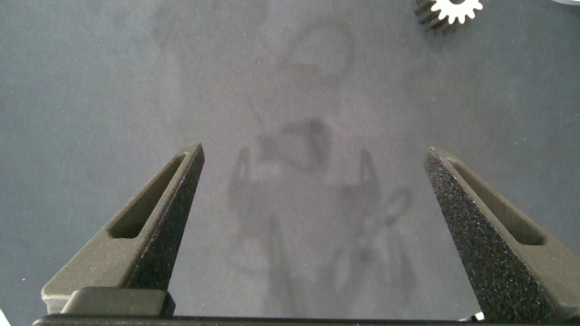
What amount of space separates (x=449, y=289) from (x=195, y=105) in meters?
0.281

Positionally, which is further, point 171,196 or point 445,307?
point 445,307

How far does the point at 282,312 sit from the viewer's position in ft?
0.889

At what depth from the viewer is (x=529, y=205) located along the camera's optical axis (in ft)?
0.853

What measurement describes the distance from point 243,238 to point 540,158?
0.890 ft

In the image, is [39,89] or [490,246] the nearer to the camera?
[490,246]

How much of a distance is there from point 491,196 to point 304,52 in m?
0.188

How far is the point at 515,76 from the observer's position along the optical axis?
0.247 meters

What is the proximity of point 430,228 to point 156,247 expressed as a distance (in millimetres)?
247

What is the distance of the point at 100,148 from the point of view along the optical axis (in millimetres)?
251

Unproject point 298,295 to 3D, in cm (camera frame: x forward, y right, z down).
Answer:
(26.9, 0.8, 12.2)

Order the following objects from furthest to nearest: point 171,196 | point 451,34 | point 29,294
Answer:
point 29,294
point 451,34
point 171,196

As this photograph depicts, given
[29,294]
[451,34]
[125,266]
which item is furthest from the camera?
[29,294]

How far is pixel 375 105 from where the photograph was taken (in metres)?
0.249

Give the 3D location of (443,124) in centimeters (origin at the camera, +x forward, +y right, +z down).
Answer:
(25.1, 13.2, -3.3)

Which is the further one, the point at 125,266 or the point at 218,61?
the point at 218,61

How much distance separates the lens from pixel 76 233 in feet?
0.852

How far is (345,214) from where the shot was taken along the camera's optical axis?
0.260 meters

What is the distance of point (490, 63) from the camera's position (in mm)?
245

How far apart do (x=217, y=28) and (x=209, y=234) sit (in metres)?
0.177

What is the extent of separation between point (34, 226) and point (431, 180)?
32.1cm

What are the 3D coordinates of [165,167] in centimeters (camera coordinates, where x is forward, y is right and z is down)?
(10.4, -4.4, 0.2)

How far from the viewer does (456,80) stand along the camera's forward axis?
247 mm
